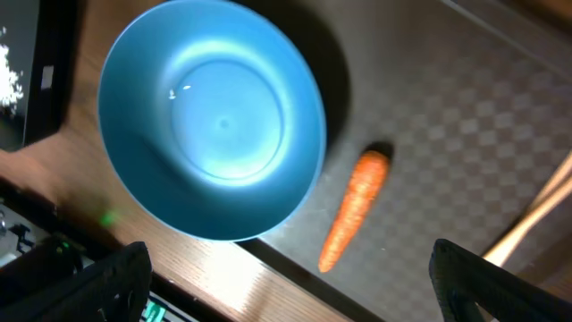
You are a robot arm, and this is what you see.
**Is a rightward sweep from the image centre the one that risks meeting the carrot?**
yes

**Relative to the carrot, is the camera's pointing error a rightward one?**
no

